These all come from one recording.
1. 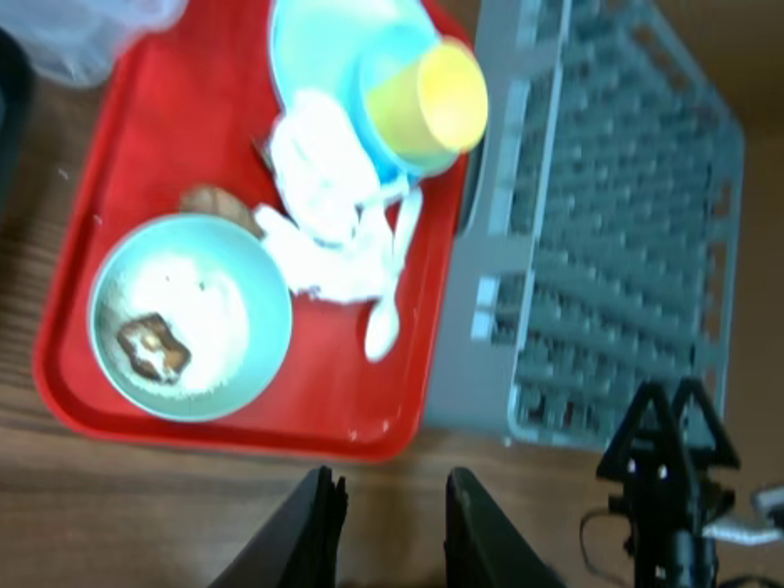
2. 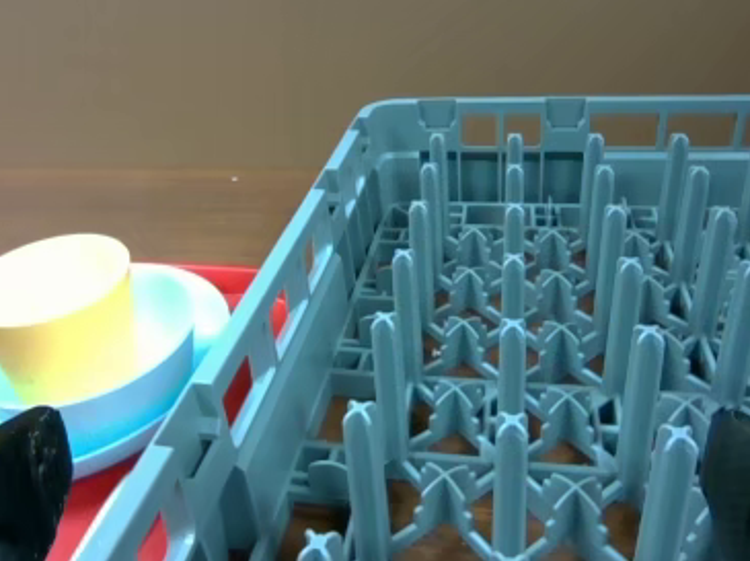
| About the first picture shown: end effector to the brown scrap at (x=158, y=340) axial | 207 mm. |
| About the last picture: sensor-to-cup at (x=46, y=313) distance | 301 mm. |
